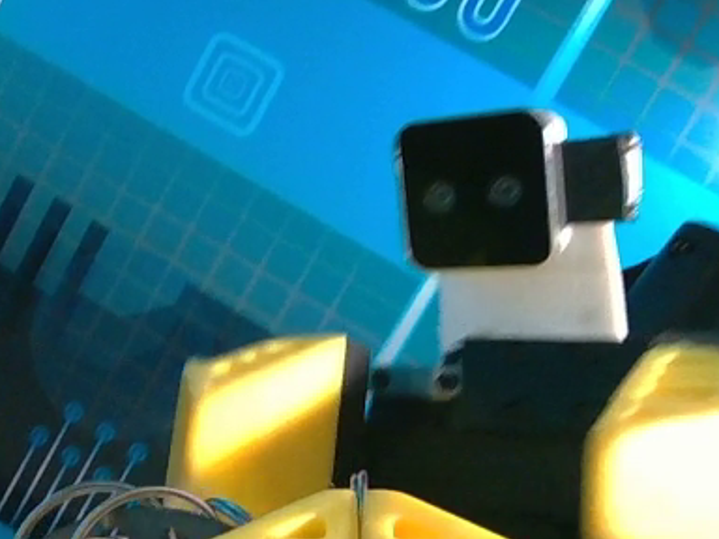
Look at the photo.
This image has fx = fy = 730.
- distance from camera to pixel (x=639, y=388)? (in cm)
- 12.1 cm
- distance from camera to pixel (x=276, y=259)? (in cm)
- 65.8 cm
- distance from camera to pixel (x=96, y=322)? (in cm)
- 68.2 cm
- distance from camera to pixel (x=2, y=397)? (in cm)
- 69.8 cm
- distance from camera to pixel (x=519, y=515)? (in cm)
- 17.4 cm
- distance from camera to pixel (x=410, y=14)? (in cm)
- 62.8 cm
